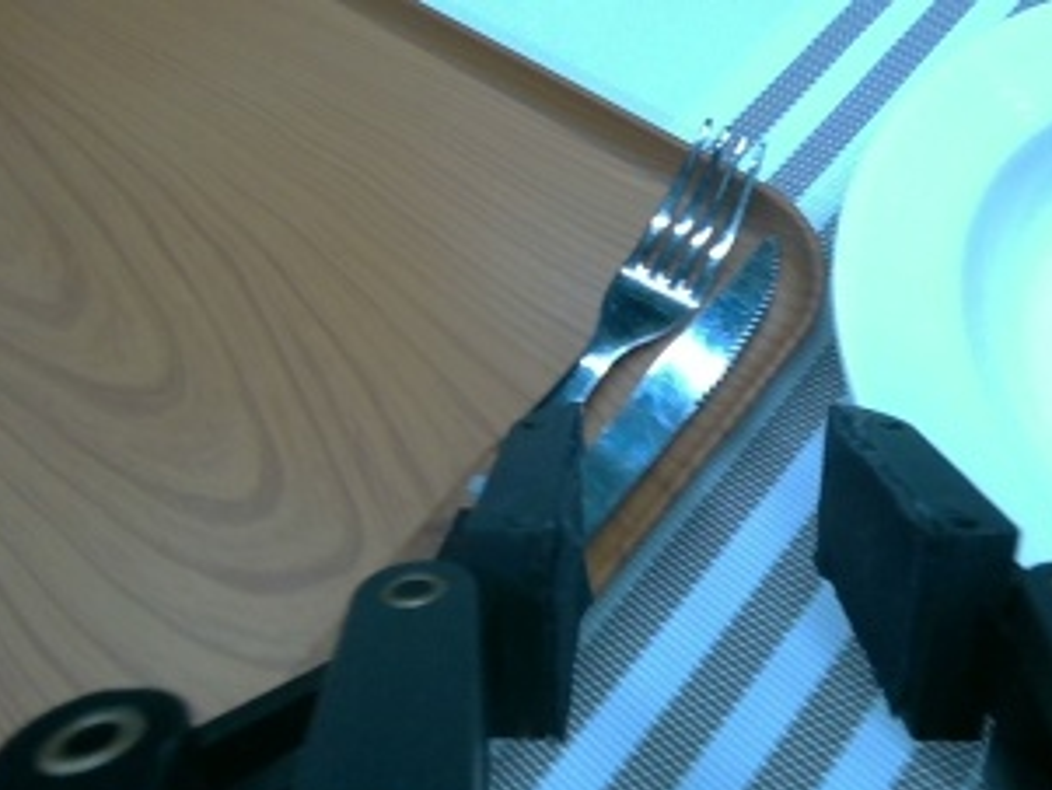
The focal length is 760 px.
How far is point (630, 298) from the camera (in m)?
0.20
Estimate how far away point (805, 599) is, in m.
0.17
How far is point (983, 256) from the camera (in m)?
0.18
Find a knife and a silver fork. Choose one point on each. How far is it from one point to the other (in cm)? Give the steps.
Knife: pixel (679, 382), depth ≈ 18.9 cm
Silver fork: pixel (662, 284), depth ≈ 20.3 cm
Gap in the image plane ≈ 2.7 cm
Depth gap = 20.3 - 18.9 = 1.4 cm
Distance = √(gap in the image plane² + depth gap²) = √(2.7² + 1.4²) = 3.0 cm
